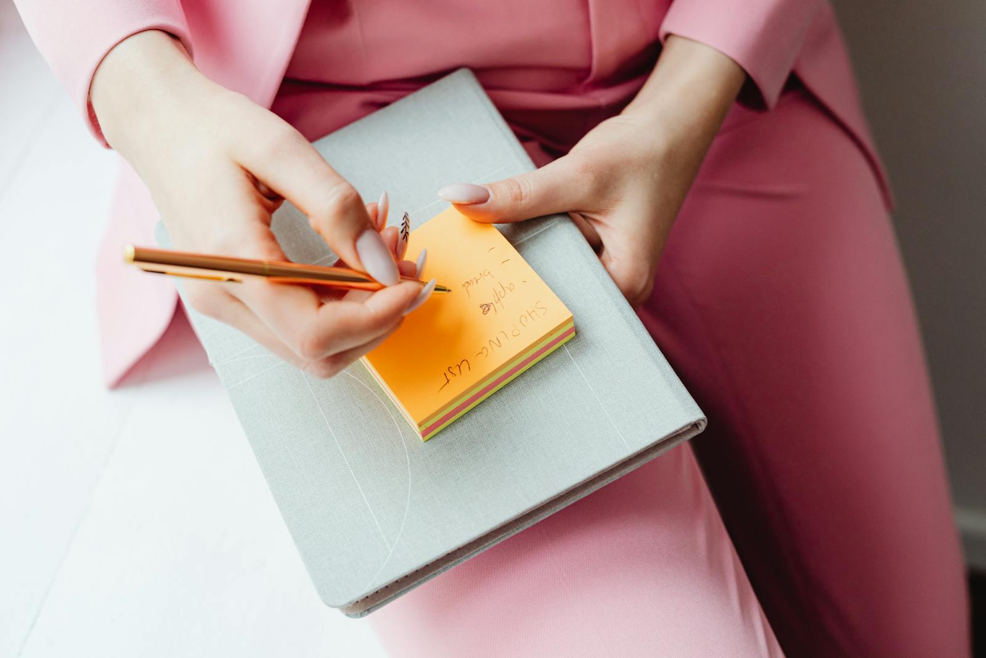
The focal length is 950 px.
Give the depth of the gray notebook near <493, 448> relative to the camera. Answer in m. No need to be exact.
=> Around 0.41 metres.
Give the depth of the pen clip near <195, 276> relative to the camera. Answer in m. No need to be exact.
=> Around 0.34 metres.
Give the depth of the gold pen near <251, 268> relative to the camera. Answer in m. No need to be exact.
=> Around 0.35 metres.
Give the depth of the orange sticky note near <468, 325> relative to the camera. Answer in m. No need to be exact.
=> Around 0.42 metres.
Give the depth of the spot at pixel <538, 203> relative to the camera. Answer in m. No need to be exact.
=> Around 0.44 metres.
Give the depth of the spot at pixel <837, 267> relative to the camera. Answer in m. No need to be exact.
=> Around 0.57 metres.
